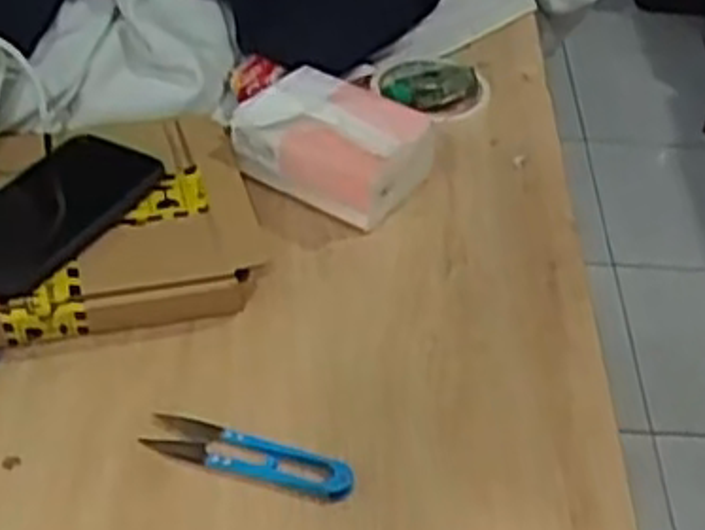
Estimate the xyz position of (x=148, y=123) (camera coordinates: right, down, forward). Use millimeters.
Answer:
(-147, -101, 793)

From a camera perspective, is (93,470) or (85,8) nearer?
(93,470)

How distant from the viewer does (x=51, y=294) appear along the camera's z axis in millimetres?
658

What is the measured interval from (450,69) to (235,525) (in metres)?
0.467

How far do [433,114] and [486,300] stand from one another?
0.183 m

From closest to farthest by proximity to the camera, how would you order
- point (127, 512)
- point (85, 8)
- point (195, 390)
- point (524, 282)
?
1. point (127, 512)
2. point (195, 390)
3. point (524, 282)
4. point (85, 8)

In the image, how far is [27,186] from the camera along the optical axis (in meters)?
0.757

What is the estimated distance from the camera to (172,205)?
2.397 feet

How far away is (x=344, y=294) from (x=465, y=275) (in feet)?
0.277

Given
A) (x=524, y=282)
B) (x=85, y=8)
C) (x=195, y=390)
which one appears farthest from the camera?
(x=85, y=8)

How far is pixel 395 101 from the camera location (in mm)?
797

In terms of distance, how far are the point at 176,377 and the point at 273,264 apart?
10.5 cm

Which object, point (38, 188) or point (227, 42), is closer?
point (38, 188)

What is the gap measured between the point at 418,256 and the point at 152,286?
0.590ft

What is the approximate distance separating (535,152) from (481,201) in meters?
0.082

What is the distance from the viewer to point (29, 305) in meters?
0.647

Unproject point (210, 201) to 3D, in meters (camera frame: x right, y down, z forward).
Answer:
(-0.095, -0.042, 0.734)

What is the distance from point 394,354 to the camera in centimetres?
67.4

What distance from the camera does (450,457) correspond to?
615 mm

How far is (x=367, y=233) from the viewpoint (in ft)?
2.488

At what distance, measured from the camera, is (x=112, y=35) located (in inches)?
31.12

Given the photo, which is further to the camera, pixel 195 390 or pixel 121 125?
pixel 121 125

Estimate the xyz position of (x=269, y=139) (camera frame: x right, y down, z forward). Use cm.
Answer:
(-5.7, -8.7, 75.9)
